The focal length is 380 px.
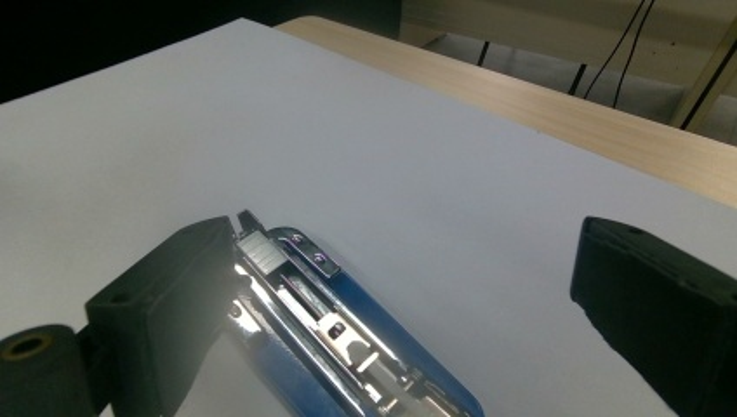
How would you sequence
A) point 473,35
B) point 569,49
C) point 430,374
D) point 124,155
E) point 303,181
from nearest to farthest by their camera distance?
point 430,374 → point 303,181 → point 124,155 → point 569,49 → point 473,35

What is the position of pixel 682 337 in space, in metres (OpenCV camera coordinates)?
(0.054, 0.022, 0.064)

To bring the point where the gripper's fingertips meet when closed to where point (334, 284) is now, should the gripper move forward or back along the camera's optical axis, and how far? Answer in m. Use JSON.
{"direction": "forward", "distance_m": 0.058}

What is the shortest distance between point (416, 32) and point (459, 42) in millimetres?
182

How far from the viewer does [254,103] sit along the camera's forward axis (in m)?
0.319

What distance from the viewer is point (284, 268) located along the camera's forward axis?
15.6cm

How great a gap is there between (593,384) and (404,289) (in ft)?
0.279

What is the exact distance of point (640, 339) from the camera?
7.2cm

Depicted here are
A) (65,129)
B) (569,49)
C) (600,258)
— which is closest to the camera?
(600,258)

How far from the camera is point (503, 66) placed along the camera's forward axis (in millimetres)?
1276

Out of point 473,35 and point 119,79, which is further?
point 473,35

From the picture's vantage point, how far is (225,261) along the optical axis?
8.4 centimetres

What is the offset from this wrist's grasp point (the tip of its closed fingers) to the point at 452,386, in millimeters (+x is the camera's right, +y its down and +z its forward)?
(19, 49, 10)

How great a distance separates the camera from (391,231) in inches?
8.20

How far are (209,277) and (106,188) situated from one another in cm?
22.6

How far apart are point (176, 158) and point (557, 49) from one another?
50.66 inches

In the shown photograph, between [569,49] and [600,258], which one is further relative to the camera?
[569,49]

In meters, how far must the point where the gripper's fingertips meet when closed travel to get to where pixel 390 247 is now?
0.090

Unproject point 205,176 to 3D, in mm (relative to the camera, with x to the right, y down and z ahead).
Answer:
(-108, -22, 253)

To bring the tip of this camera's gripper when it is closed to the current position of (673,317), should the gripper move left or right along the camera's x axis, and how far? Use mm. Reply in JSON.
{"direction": "right", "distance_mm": 44}

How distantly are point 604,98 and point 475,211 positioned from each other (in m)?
1.272

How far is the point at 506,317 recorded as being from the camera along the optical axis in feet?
0.554

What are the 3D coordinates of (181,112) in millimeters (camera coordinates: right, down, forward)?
(-156, -82, 316)

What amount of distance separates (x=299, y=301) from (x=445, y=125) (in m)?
0.181

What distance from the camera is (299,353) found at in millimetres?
146

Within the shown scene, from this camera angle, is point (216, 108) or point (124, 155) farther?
point (216, 108)

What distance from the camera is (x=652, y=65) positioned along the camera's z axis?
108.1 centimetres
